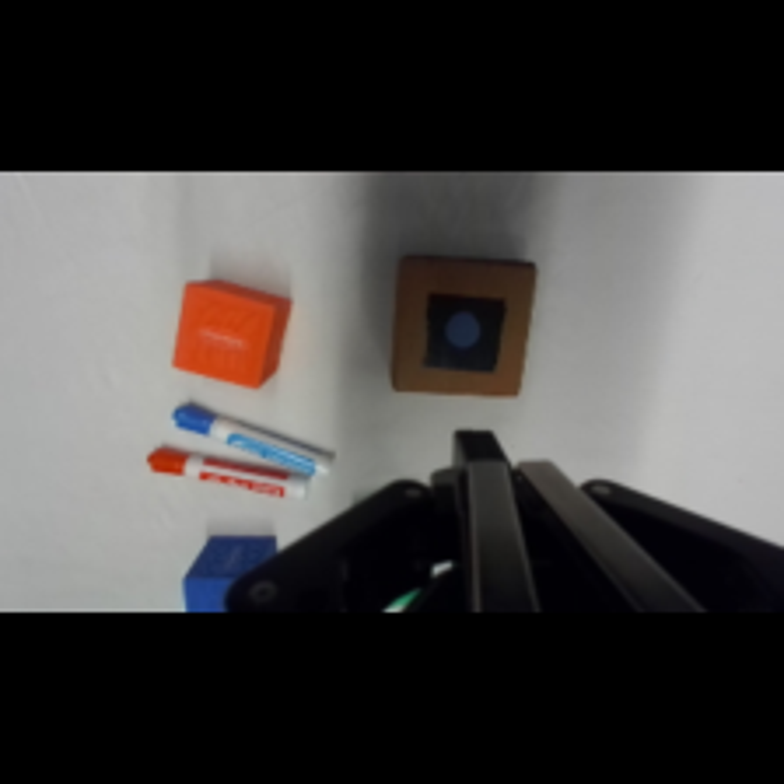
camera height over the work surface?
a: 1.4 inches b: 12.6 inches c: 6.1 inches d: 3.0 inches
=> b
